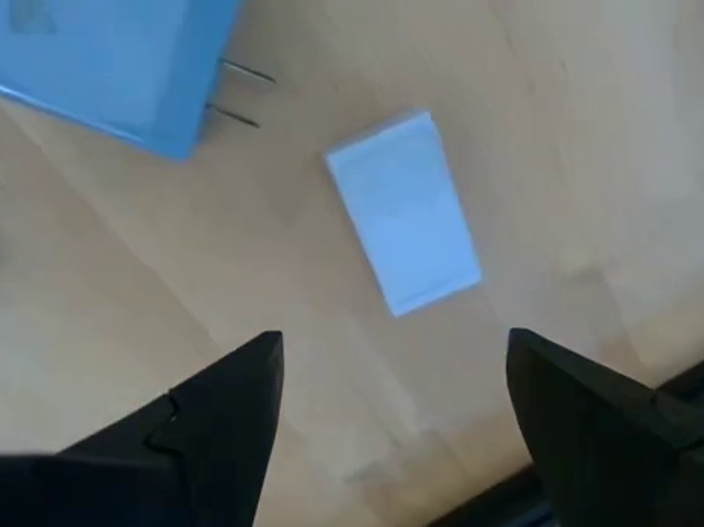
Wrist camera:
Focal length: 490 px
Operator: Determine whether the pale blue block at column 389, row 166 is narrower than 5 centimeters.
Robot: Yes
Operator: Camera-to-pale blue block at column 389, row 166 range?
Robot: Approximately 15.2 centimeters
